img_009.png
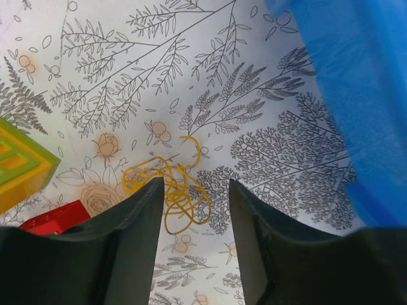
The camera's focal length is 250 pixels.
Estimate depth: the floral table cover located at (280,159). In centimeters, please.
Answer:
roughly 17.6 cm
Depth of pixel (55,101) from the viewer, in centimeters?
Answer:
roughly 18.7 cm
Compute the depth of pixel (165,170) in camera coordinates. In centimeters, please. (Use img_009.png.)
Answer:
roughly 19.3 cm
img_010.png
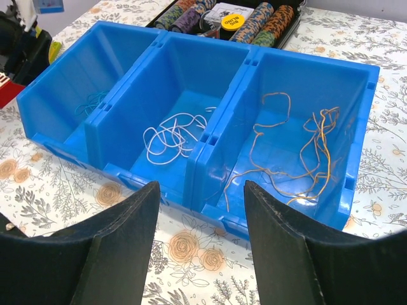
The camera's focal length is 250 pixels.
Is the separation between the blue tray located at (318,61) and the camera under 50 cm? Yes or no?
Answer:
yes
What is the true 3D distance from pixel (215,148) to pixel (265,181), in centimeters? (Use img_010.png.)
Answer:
roughly 12.3 cm
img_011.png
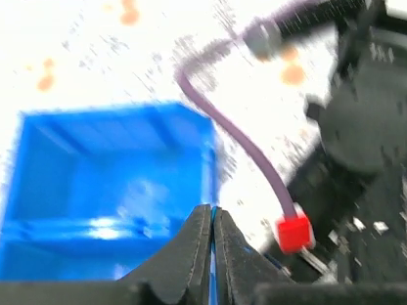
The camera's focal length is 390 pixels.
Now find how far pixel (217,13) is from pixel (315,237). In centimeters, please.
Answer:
roughly 47.2 cm
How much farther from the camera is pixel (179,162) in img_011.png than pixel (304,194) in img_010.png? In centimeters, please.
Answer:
20.6 cm
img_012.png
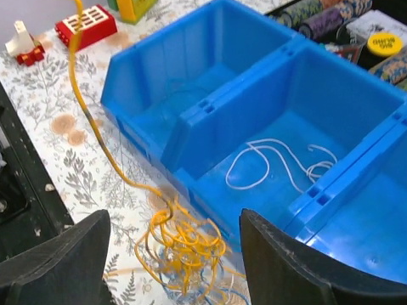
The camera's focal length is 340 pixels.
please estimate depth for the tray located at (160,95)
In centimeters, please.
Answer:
roughly 52.8 cm
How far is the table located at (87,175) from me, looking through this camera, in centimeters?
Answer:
roughly 46.1 cm
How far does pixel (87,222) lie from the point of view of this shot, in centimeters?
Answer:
roughly 11.7 cm
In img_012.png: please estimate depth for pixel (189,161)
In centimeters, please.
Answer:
roughly 40.5 cm
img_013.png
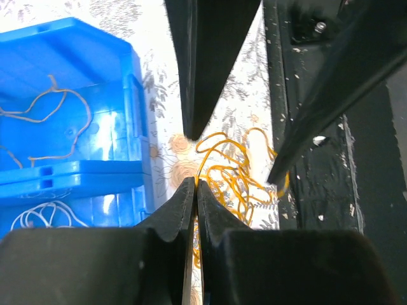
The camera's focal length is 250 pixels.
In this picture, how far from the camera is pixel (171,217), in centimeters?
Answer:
roughly 8.6 cm
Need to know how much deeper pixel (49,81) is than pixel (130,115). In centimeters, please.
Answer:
roughly 4.3 cm
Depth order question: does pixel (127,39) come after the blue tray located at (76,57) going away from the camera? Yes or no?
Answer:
yes
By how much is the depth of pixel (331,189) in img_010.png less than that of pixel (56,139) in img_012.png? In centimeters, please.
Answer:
23.1 cm
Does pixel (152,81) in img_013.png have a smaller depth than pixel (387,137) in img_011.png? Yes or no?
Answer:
no
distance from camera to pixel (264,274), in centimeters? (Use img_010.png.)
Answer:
roughly 10.0 cm
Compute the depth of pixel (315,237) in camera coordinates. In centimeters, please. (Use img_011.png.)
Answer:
roughly 28.0 cm
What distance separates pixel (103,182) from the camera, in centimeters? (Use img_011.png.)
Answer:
roughly 55.6 cm
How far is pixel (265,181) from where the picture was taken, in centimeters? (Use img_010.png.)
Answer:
roughly 35.9 cm
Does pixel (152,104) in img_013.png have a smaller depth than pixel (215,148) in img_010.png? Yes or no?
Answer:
no
